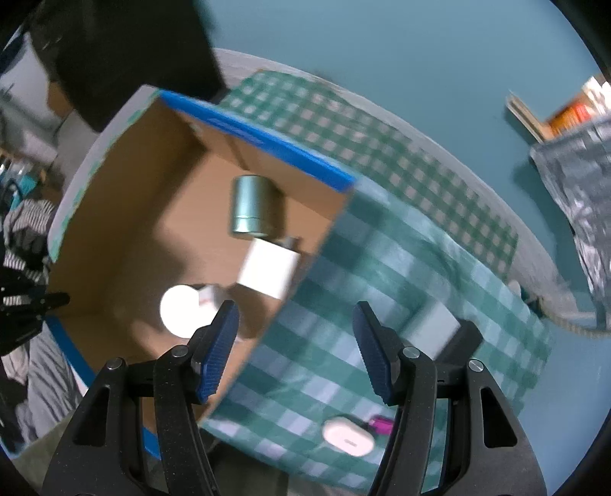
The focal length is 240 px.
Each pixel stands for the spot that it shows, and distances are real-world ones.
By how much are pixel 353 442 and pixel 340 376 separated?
0.092 m

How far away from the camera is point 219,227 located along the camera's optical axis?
270mm

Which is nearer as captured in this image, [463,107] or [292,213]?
[292,213]

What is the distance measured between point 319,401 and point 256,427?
0.090 m

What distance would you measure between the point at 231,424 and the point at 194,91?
114.6 cm

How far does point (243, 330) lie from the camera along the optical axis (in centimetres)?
25.1

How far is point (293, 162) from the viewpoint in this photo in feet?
0.587

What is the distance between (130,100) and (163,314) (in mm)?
423

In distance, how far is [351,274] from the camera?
259 millimetres

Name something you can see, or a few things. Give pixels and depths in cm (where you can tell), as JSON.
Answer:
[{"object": "disc", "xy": [179, 311], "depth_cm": 22.7}, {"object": "white oval case", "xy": [347, 440], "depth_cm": 20.2}, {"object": "crinkled silver bag", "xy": [580, 190]}, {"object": "cylinder", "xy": [250, 210], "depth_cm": 23.0}, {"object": "white-and-black block", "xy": [438, 327], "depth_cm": 21.8}]

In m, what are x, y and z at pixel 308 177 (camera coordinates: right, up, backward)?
(0.010, 0.058, -0.190)

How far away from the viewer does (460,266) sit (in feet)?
0.834

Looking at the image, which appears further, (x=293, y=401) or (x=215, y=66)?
(x=215, y=66)

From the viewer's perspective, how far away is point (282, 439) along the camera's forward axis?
0.227 metres

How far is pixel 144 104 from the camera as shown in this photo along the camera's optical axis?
310 mm

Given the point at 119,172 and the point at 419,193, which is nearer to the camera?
the point at 119,172

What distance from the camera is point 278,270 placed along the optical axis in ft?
0.764

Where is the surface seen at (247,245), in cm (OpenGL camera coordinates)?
(-5.5, 0.2, -26.6)
